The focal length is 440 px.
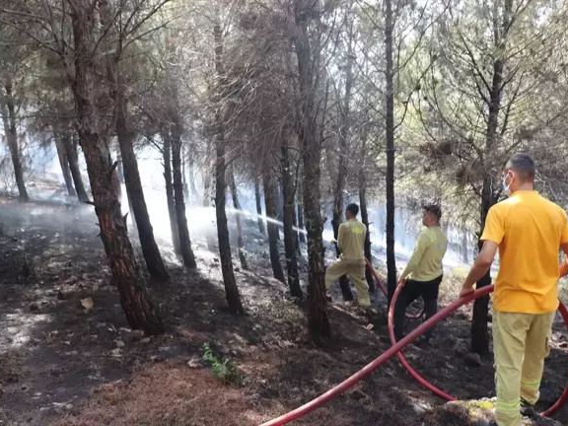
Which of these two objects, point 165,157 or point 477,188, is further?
point 165,157

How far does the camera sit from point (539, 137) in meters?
6.79

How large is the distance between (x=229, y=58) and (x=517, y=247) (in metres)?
5.23

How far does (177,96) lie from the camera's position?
888 cm

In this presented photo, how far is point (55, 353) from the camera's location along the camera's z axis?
5.36 m

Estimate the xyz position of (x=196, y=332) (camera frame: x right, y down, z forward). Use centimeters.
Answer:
(-132, 181, 668)

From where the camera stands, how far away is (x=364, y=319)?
356 inches

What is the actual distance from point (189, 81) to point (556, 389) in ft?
25.5

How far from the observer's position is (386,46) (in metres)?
7.73

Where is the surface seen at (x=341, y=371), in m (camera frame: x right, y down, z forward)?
(0.75, 2.06, 5.81)

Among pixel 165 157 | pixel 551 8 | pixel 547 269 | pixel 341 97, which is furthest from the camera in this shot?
pixel 165 157

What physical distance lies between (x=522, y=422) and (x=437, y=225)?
3.39m

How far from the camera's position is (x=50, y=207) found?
1926cm

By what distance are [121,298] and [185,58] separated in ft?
15.0

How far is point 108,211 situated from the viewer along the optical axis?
5.47 meters

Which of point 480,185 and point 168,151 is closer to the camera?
point 480,185

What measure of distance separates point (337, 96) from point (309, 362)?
4.01 m

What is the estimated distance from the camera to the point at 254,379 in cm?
499

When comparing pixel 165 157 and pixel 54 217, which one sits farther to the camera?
pixel 54 217

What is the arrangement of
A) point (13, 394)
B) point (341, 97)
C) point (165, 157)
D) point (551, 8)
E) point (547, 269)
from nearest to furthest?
point (547, 269)
point (13, 394)
point (551, 8)
point (341, 97)
point (165, 157)

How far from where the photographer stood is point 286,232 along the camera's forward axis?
35.5 feet

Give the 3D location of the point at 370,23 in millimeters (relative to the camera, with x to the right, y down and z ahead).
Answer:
(1445, -3182, 7476)

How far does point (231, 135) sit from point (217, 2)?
6.85 ft
